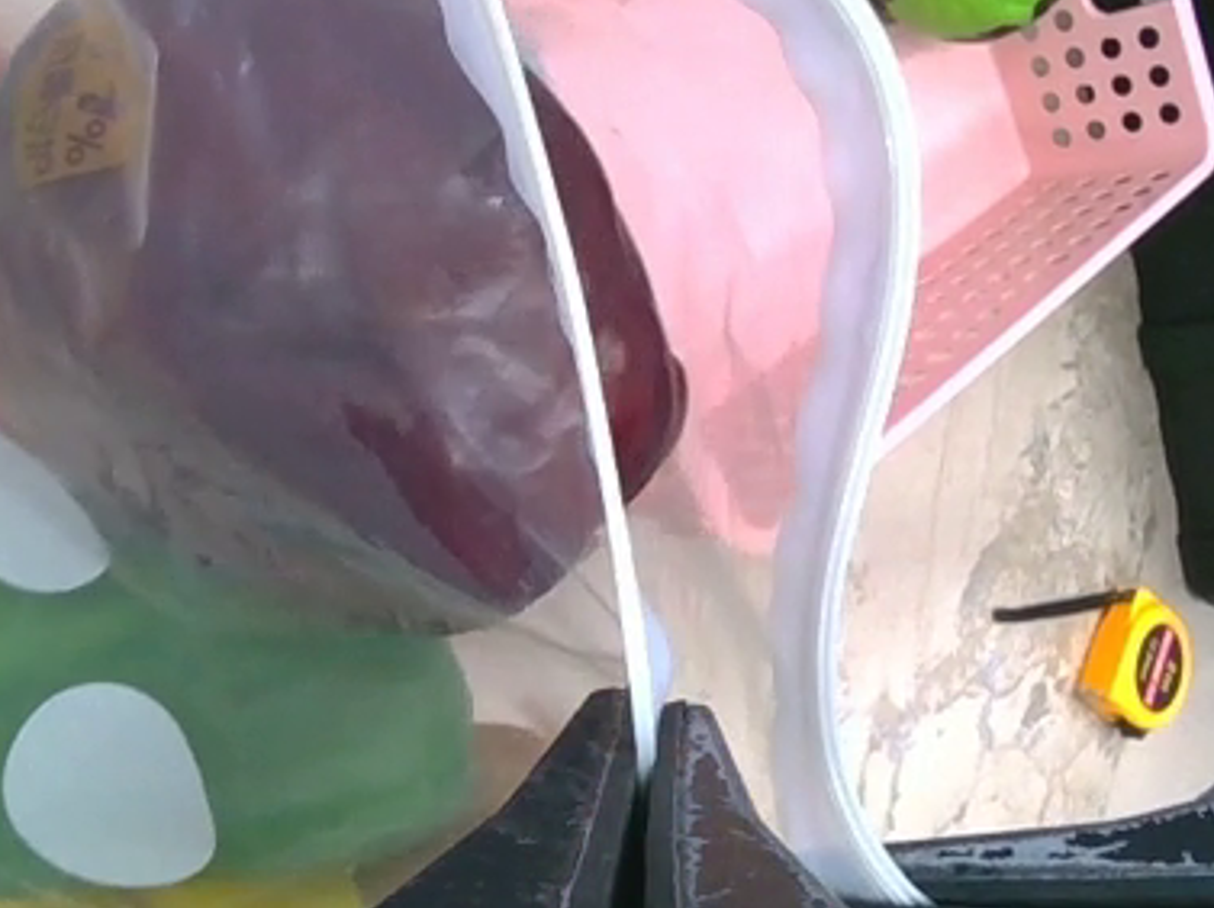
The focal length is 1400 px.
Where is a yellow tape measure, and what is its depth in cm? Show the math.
Position in the image: (1135, 674)
Endpoints: (1080, 669), (1149, 593)
Apparent size = sqrt((1149 - 1080)^2 + (669 - 593)^2) = 103 px
Real size: about 4.7 cm
Depth = focal length * real size / apparent size = 1400 * 4.7 / 103 = 63.9 cm
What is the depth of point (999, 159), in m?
0.544
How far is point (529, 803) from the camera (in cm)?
10.7
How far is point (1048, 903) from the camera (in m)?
0.154
